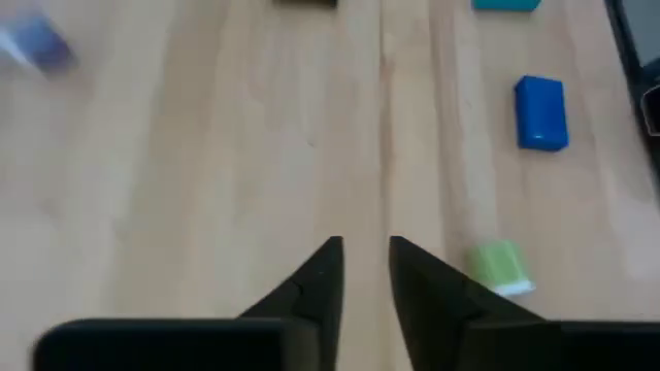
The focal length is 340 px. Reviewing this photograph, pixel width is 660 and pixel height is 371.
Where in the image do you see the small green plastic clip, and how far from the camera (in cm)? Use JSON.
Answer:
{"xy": [500, 264], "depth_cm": 21.6}

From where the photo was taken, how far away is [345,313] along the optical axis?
225mm

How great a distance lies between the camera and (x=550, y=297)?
0.237m

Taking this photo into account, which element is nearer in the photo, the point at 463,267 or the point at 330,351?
the point at 330,351

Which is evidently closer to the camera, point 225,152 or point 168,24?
point 225,152

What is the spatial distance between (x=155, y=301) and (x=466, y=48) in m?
0.317

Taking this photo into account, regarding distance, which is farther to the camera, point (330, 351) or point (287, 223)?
point (287, 223)

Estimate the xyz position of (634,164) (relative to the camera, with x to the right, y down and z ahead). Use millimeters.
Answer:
(248, -20, 272)

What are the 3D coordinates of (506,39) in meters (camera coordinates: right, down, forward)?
(0.158, -0.135, 0.300)

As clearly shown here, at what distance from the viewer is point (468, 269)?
239 mm

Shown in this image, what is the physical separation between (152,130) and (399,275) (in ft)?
0.774

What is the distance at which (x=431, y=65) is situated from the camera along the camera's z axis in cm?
28.7

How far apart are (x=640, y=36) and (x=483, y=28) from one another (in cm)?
15.1

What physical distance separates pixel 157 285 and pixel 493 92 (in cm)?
30.0

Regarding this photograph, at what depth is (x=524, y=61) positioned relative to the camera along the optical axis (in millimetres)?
294

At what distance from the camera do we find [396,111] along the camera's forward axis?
0.892 feet

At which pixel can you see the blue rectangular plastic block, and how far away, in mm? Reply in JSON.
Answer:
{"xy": [541, 111], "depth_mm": 265}

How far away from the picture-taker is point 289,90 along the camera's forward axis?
27.1 centimetres

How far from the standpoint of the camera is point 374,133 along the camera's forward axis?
0.265 metres
